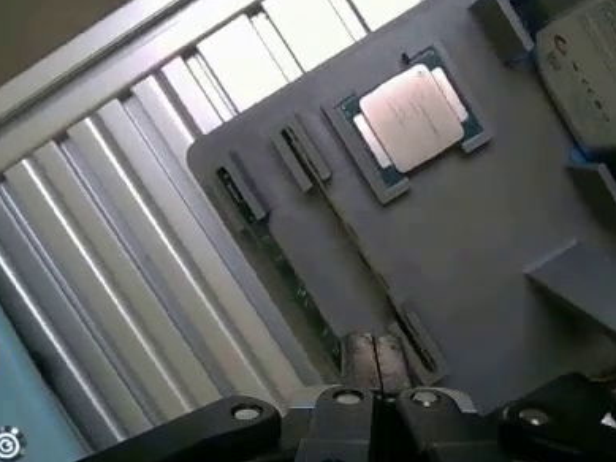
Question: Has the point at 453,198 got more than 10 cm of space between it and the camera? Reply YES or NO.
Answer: YES.

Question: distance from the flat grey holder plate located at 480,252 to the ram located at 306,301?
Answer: 9.1 cm.

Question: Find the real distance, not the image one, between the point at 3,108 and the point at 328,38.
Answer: 17.0 cm.

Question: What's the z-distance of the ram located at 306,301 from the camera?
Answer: 32.2 cm.

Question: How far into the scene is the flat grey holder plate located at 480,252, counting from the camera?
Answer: 31.4 cm.

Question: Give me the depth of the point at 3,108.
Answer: 31.6 cm.

